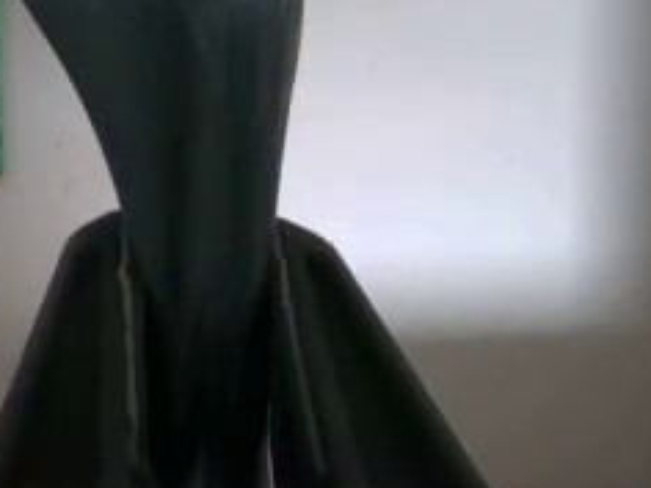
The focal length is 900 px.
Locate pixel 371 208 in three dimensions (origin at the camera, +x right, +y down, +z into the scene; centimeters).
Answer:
(1.3, -1.1, 30.0)

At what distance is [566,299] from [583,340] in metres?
0.015

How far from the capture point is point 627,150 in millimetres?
307

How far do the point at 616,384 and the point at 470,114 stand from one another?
102mm

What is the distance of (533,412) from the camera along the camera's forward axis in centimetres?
32.2

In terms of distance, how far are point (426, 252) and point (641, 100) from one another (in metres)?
0.078

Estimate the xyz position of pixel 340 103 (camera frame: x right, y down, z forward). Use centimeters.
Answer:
(0.3, -4.4, 29.2)

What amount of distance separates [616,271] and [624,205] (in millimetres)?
21

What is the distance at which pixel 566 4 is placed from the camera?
0.968 feet

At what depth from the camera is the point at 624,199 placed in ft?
1.015

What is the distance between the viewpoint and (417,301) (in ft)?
1.015

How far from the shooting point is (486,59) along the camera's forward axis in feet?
0.968

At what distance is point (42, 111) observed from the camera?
0.909 ft

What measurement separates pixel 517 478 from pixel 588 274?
7.3 cm

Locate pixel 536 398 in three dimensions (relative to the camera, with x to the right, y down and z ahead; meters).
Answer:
(0.067, 0.052, 0.321)

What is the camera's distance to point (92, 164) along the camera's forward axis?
11.11 inches

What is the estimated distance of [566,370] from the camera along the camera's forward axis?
1.046ft
